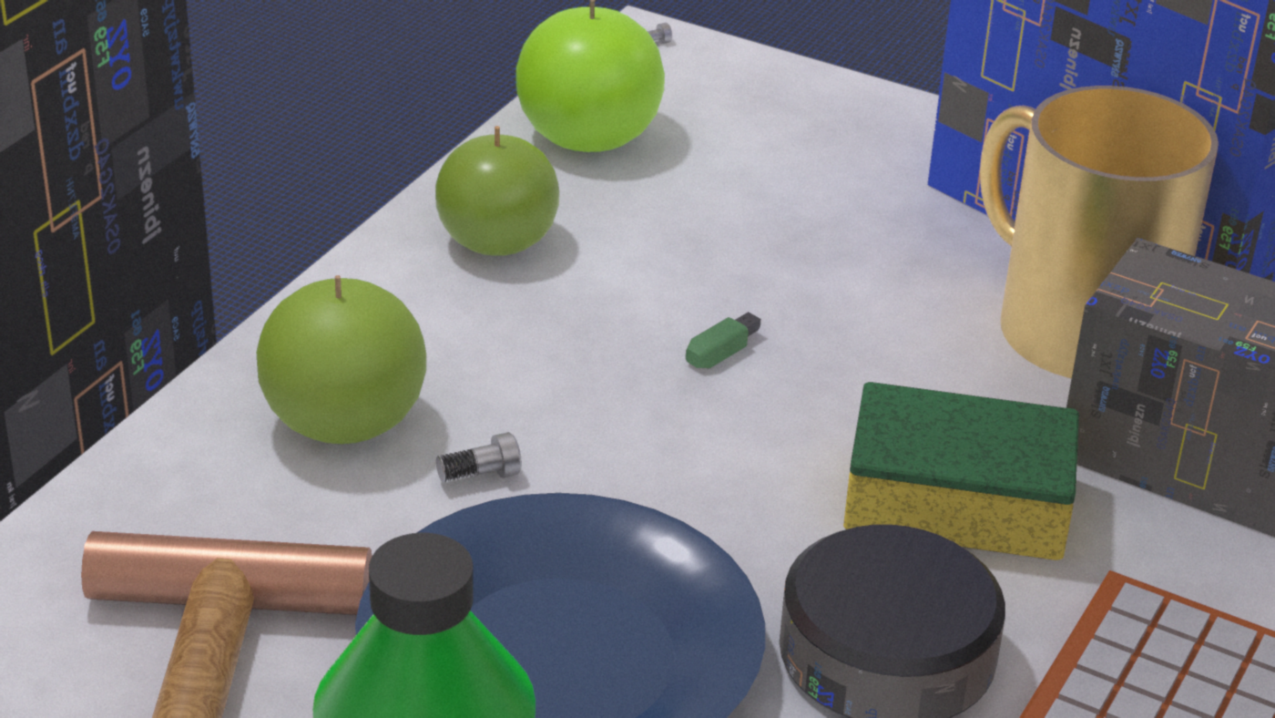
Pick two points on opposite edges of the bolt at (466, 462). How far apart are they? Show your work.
Physical size ≈ 3.5 cm
Endpoints: (437, 469), (519, 451)
Size in pixels = sqrt((519 - 437)^2 + (469 - 451)^2) = 84 px
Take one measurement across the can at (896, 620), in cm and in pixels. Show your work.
Physical size ≈ 8.4 cm
Endpoints: (781, 620), (1004, 620)
Size in pixels = 1004 - 781 = 223 px
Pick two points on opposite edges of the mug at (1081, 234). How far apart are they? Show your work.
Physical size ≈ 13.4 cm
Endpoints: (1052, 372), (1113, 86)
Size in pixels = sqrt((1113 - 1052)^2 + (372 - 86)^2) = 292 px
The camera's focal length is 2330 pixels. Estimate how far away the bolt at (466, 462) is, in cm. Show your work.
Depth = focal length * physical size / size in pixels = 2330 * 3.5 / 84 = 97.1 cm
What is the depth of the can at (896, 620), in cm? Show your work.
Depth = focal length * physical size / size in pixels = 2330 * 8.4 / 223 = 87.8 cm
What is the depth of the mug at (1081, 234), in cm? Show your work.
Depth = focal length * physical size / size in pixels = 2330 * 13.4 / 292 = 106.9 cm
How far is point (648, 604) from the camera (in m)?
0.925
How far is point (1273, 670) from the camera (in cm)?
89.2
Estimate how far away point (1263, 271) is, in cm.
110.2
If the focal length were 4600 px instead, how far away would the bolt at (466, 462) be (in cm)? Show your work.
Depth = focal length * physical size / size in pixels = 4600 * 3.5 / 84 = 191.7 cm
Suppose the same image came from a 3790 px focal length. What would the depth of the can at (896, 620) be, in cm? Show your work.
Depth = focal length * physical size / size in pixels = 3790 * 8.4 / 223 = 142.8 cm
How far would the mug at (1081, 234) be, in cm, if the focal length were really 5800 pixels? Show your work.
Depth = focal length * physical size / size in pixels = 5800 * 13.4 / 292 = 266.2 cm
